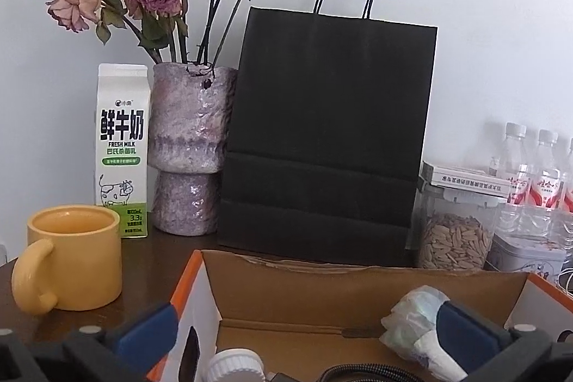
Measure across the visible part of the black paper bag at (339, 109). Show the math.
Actual size ≈ 24.6 cm
Edge pixels: (235, 97), (425, 120)
Apparent size = √((425 - 235)² + (120 - 97)²) = 191 px
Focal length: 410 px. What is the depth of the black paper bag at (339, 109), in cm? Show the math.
Distance = focal length · actual size / apparent size = 410 · 24.6 / 191 = 52.8 cm
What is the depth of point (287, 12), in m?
0.497
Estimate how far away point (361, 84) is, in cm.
49.7
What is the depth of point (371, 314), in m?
0.356
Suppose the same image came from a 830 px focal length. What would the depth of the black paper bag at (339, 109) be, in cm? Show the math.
Distance = focal length · actual size / apparent size = 830 · 24.6 / 191 = 106.9 cm
